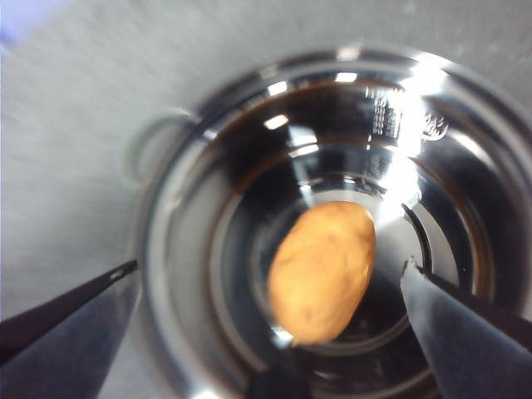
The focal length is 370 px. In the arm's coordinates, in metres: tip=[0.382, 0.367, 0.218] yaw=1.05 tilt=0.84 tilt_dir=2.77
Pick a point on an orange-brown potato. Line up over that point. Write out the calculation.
Orange-brown potato: pixel (322, 269)
Where the gripper would land: (297, 314)
Offset right in the picture ≈ 0.016 m
Offset up in the picture ≈ 0.023 m
Picture right, in the arm's axes = (cos(yaw), sin(yaw)) = (cos(1.05), sin(1.05)) = (0.498, 0.867)
Picture up, in the arm's axes = (-sin(yaw), cos(yaw)) = (-0.867, 0.498)
Move = offset right × picture right + offset up × picture up = 0.016 × (0.498, 0.867) + 0.023 × (-0.867, 0.498) = (-0.012, 0.025) m
New position = tip + move = (0.382, 0.367) + (-0.012, 0.025) = (0.370, 0.392) m
Length of the move = √((-0.012)² + 0.025²) = 0.028 m
Lined up before moving (within 0.02 m)? 0.028 ≥ 0.02, so no
